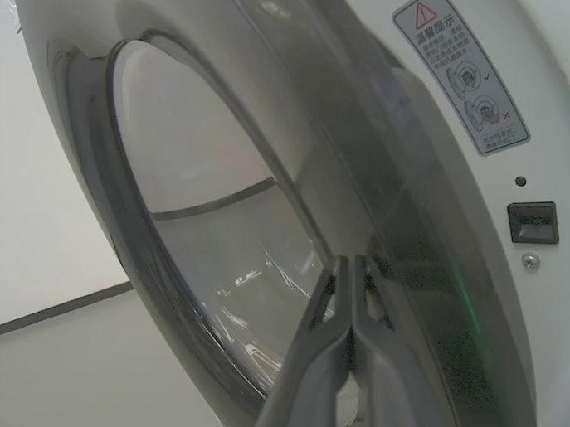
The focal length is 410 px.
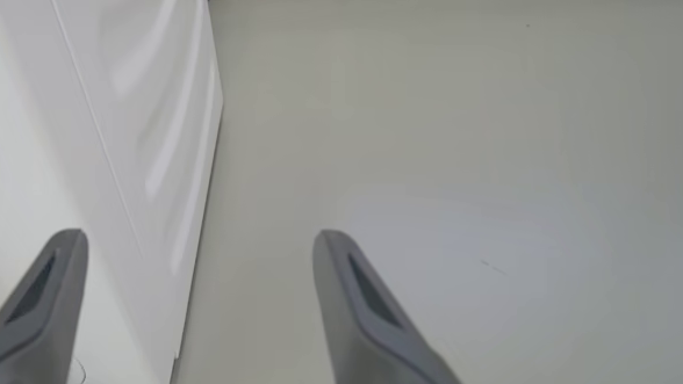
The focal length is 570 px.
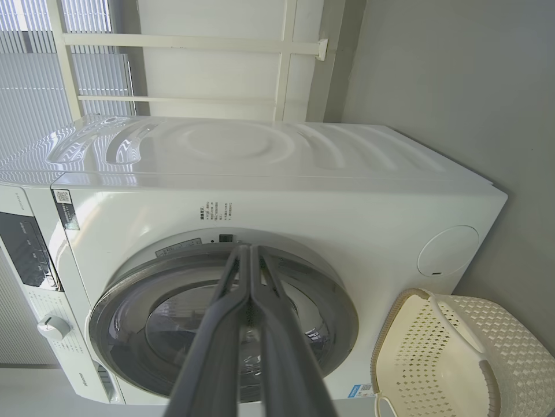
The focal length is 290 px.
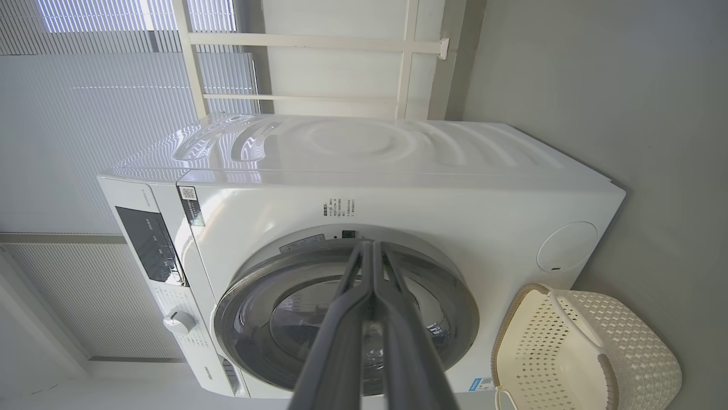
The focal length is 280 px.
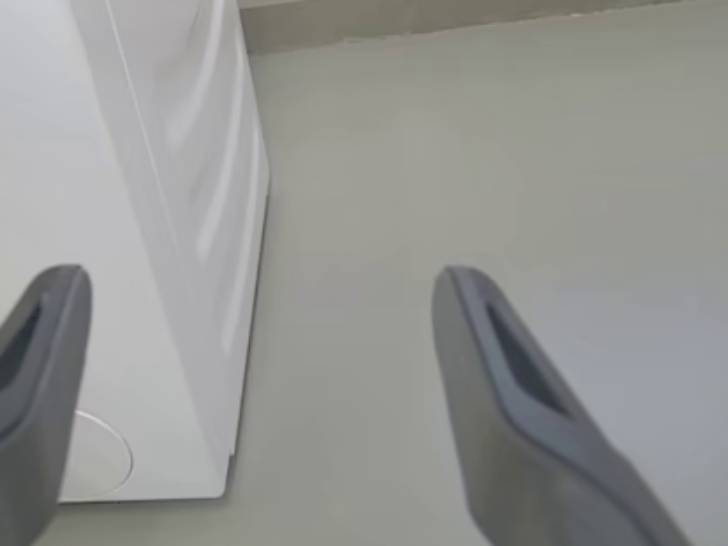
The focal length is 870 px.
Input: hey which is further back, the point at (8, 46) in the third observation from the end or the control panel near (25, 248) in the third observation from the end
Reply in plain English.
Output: That's the point at (8, 46) in the third observation from the end.
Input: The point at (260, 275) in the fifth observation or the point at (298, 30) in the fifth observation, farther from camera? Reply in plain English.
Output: My answer is the point at (298, 30) in the fifth observation.
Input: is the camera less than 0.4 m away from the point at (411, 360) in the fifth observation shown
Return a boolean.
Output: False
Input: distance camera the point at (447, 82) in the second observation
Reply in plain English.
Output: 0.749 m or so.
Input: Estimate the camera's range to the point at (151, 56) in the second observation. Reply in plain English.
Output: Roughly 0.391 m.
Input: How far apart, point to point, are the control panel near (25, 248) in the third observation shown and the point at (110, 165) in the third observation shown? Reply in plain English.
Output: My estimate is 0.187 m.
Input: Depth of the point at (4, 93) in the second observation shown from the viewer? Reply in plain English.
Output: Looks like 0.212 m.
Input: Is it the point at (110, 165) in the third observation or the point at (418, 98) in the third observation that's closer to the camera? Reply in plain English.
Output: The point at (110, 165) in the third observation sits closer.
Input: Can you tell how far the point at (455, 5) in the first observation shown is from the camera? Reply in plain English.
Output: Looks like 0.138 m.
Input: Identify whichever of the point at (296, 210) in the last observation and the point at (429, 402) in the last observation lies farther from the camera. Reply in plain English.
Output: The point at (296, 210) in the last observation sits farther back.
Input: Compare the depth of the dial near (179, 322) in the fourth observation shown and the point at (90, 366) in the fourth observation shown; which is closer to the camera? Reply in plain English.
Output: It's the dial near (179, 322) in the fourth observation shown.
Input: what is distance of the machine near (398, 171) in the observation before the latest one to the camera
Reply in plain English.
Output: The depth is 0.428 m.
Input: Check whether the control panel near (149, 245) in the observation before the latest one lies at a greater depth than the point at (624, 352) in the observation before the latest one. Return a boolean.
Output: True
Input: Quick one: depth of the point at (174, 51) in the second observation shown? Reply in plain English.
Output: About 0.453 m.
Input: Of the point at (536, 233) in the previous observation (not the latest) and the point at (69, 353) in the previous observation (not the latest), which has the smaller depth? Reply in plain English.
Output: The point at (536, 233) in the previous observation (not the latest) is nearer.
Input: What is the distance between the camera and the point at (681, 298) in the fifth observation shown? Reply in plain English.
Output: It's about 0.725 m away.
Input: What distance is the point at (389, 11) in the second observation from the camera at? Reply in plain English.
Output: Looks like 0.890 m.
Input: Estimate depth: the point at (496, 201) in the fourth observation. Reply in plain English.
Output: Estimated at 0.401 m.
